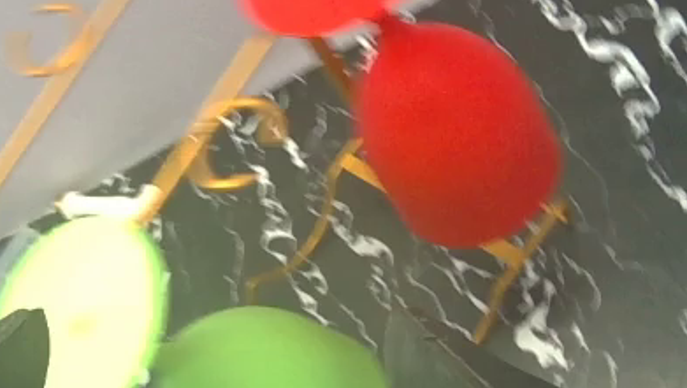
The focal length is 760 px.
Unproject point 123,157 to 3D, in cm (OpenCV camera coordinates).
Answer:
(-20.4, -3.4, 68.9)

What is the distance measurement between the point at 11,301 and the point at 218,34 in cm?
39.8

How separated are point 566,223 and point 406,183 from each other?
0.802 ft

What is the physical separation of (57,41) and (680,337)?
1.551 ft

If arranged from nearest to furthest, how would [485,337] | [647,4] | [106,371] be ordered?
[106,371] → [485,337] → [647,4]

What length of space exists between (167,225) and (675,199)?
390mm

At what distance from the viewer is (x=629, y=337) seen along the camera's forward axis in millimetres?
517

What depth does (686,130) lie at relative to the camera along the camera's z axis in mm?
556

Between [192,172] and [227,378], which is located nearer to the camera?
[227,378]

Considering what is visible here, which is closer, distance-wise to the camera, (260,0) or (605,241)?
(260,0)

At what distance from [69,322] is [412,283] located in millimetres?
361

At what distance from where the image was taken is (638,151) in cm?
56.0

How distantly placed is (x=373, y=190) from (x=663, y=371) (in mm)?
234

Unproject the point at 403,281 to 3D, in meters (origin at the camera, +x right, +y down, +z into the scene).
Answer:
(0.042, 0.065, 0.575)

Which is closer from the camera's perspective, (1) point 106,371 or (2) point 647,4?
(1) point 106,371

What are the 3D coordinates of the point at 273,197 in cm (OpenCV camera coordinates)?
(-6.0, 0.3, 63.5)

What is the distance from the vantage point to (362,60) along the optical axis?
65.8 cm

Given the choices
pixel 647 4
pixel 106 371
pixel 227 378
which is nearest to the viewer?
pixel 106 371

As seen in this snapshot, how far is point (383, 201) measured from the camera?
1.981 ft

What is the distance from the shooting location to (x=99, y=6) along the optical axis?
1.781ft

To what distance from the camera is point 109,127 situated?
2.134 ft

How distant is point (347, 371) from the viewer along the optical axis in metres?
0.333

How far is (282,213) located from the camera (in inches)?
24.68
